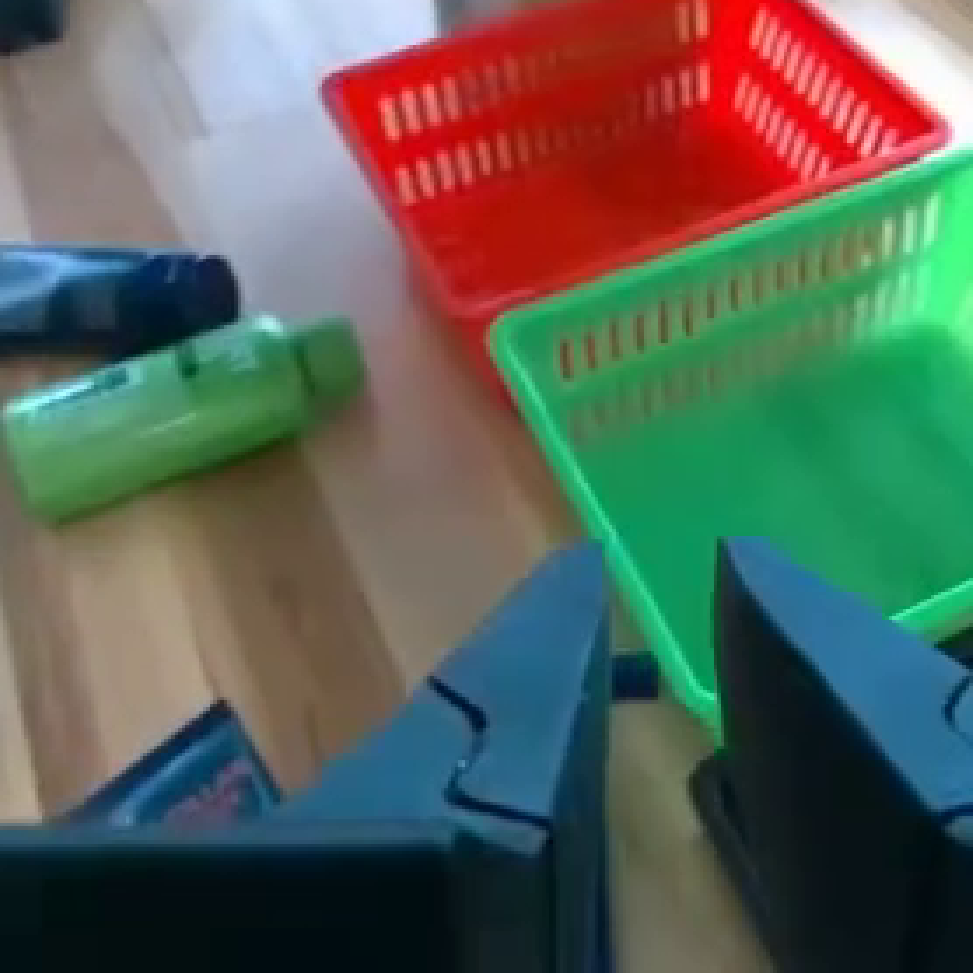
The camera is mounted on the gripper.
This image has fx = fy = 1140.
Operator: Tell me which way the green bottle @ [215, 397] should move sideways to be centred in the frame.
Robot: Right.
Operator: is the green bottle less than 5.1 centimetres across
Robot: Yes.
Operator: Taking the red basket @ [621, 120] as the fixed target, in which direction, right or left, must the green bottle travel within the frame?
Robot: Right.
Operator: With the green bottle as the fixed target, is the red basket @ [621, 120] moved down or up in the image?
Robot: Down.
